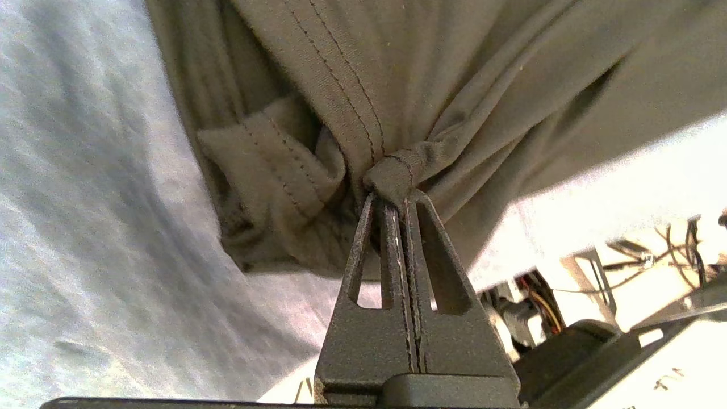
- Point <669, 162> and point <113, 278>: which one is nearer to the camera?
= point <113, 278>
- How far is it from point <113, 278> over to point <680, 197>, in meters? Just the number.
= 0.282
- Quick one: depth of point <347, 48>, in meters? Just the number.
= 0.123
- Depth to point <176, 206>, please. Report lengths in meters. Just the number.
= 0.127
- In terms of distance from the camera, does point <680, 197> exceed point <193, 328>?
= Yes.
